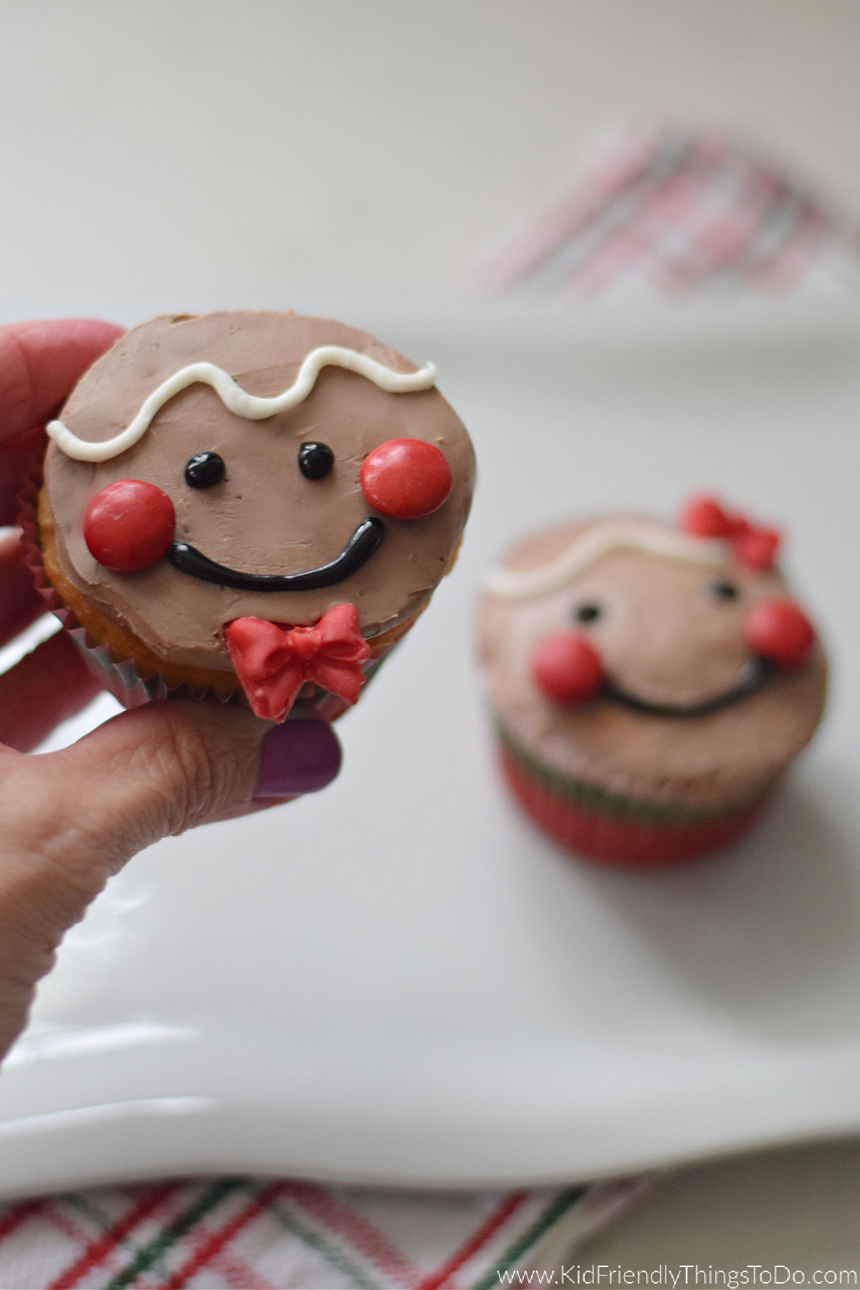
### The point at 617,733 — depth? Roughly is fine. Tell me briefly.
About 13 inches.

### Does the camera see the white icing wavy line located at 240,395 from a shorter distance than the gingerbread girl cupcake located at 648,680?
Yep.

### Is the red icing bow tie located at 297,659 nearer than 20 inches to the camera or not?
Yep.

### How far are the gingerbread boy cupcake located at 248,507 and the red icing bow tie located at 297,659 from each other? Roughly is fine. Tell me briefly.
1 inch

### What is the depth value of the gingerbread boy cupcake located at 248,507? Roughly is fine. Tell me briefly.
9 inches from the camera.

